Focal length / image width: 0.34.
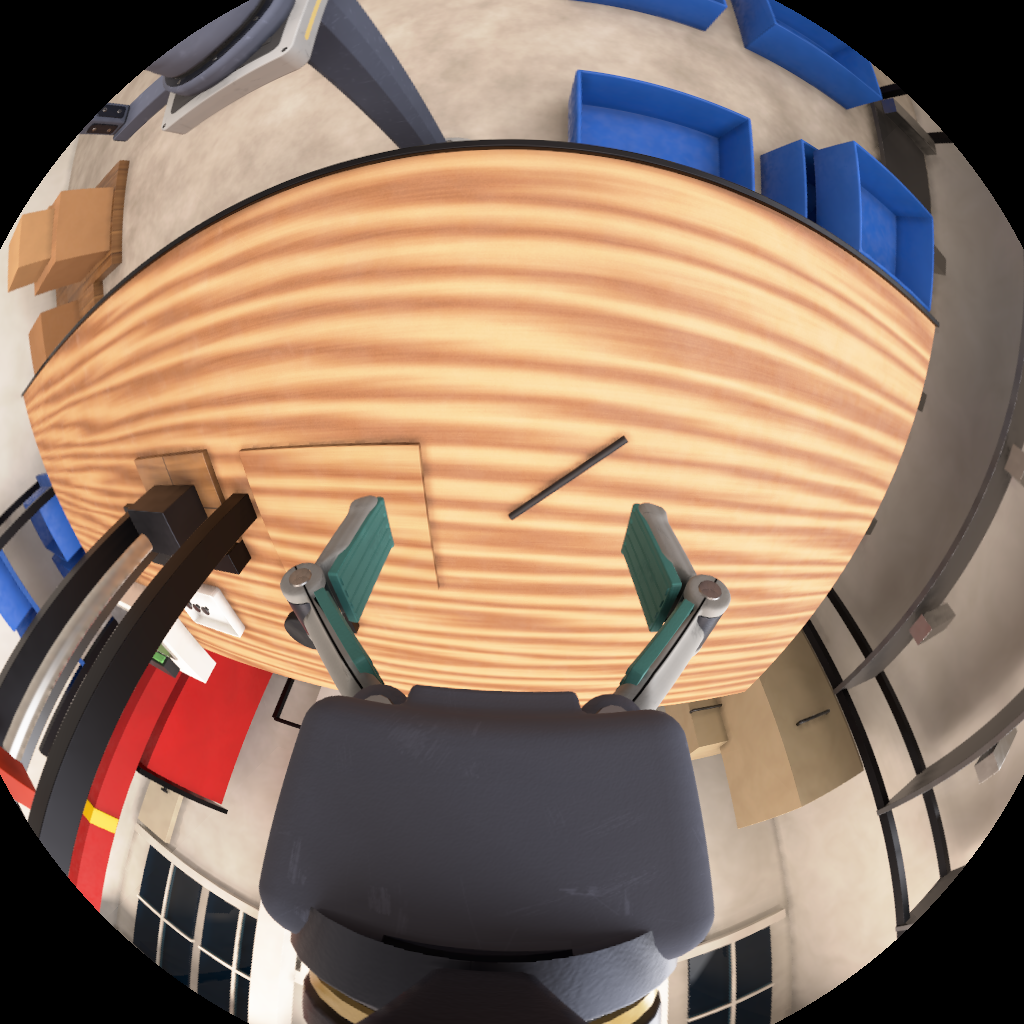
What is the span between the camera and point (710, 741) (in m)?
1.542

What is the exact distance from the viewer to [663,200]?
0.233 meters

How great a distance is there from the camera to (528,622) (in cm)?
59.3

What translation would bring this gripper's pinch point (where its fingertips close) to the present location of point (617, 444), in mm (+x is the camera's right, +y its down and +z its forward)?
(126, -84, 254)

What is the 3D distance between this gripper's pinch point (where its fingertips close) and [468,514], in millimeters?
333

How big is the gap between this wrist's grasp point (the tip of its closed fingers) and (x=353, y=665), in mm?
81

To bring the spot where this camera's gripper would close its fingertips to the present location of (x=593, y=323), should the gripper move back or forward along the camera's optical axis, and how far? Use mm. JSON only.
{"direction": "forward", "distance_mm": 185}

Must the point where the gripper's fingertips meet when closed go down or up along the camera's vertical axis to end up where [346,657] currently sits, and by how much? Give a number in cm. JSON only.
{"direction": "down", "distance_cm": 3.0}

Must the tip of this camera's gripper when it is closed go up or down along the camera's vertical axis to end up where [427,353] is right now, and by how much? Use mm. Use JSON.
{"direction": "up", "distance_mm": 178}

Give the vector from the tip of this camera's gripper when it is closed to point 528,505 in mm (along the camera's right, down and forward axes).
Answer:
(23, -13, 306)

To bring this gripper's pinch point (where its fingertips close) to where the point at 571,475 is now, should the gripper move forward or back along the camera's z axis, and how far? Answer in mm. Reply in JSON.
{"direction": "forward", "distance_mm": 280}

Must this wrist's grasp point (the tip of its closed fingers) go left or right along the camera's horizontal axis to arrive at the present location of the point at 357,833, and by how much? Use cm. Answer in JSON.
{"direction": "left", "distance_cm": 2.0}

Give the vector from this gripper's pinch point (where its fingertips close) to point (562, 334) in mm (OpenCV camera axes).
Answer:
(55, -192, 194)

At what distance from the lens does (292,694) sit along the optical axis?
2485 mm

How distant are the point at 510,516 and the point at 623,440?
17.4 cm

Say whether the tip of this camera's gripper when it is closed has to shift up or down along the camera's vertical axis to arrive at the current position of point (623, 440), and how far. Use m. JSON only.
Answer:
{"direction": "up", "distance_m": 0.089}

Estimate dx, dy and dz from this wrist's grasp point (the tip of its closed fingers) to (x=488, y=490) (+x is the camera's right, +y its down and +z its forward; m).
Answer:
(-0.028, -0.032, 0.306)

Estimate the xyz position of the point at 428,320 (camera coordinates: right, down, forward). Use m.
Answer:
(-0.089, -0.204, 0.324)
